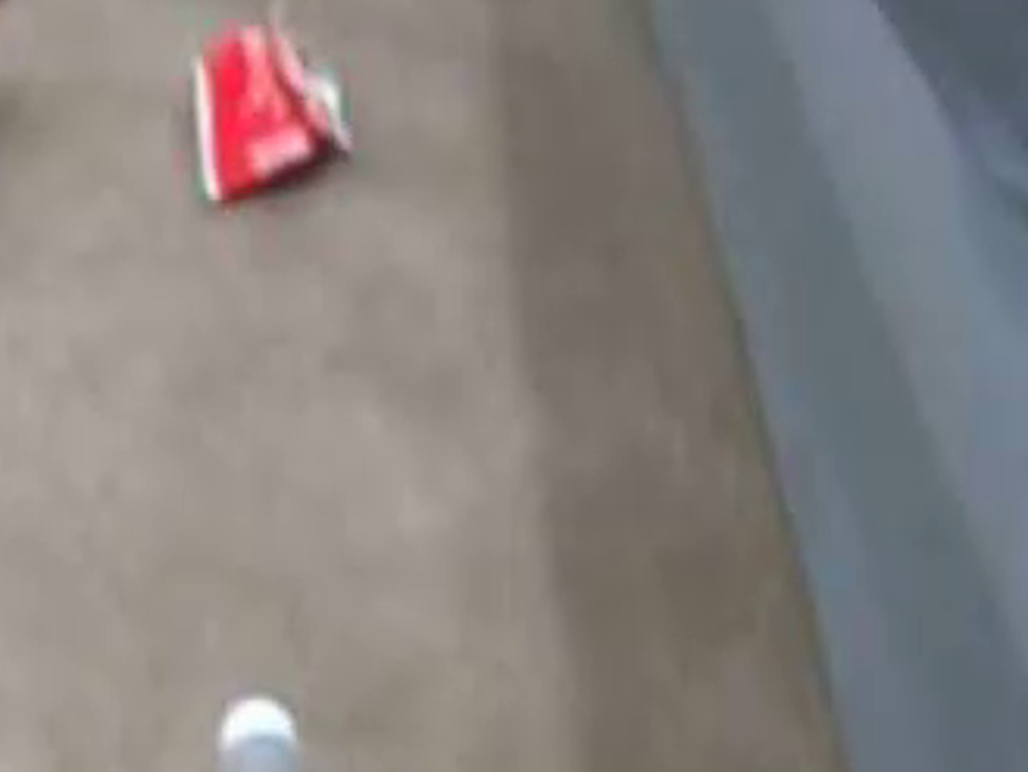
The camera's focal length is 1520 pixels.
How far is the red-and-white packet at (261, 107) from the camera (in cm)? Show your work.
True span ≈ 10.4 cm
Opposite edges: (193, 122), (340, 92)
Apparent span = √((340 − 193)² + (122 − 92)²) = 150 px
Distance = focal length × true span ÷ apparent span = 1520 × 10.4 ÷ 150 = 105.4 cm
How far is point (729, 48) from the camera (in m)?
0.832
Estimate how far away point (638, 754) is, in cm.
68.6
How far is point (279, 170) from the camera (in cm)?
104.0
